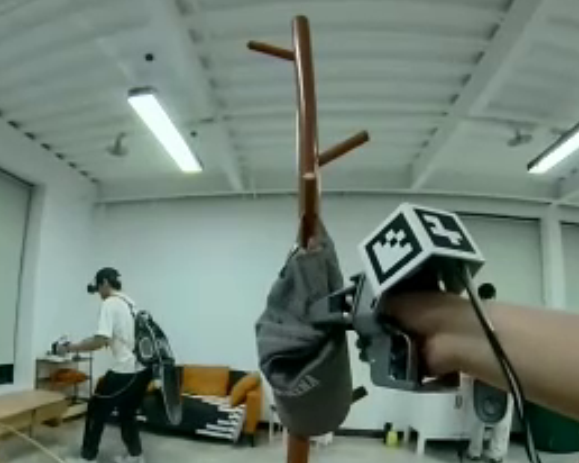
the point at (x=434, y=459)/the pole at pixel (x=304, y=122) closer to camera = the pole at pixel (x=304, y=122)
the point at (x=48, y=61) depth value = 2.46m
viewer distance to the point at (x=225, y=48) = 2.66m
